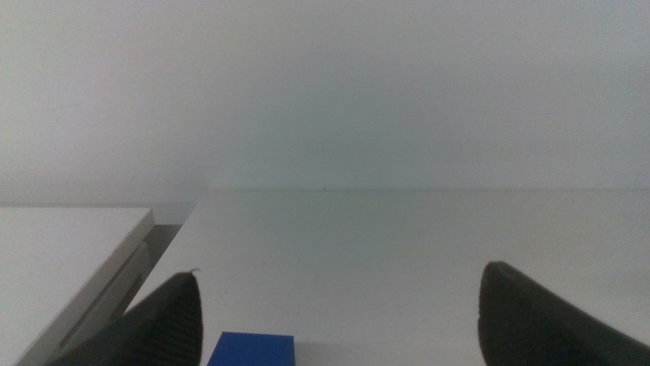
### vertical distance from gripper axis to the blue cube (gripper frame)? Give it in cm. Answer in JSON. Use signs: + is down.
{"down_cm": 14.2}

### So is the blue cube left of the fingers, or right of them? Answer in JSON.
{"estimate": "left"}

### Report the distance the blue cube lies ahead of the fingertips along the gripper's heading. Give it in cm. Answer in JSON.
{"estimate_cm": 14.2}

